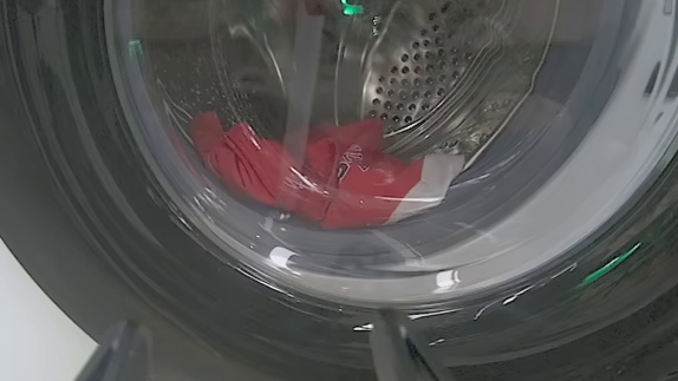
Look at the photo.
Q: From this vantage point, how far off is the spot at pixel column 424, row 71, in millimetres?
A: Roughly 383 millimetres.
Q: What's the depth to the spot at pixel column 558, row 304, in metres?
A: Roughly 0.350 metres.
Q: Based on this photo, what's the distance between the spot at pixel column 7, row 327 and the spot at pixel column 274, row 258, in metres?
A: Roughly 0.188 metres.
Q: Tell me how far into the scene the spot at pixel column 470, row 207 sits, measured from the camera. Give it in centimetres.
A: Roughly 40.3 centimetres.
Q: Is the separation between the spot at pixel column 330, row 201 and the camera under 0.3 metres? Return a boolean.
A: False
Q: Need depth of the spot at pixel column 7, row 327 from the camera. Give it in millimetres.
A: Roughly 364 millimetres.
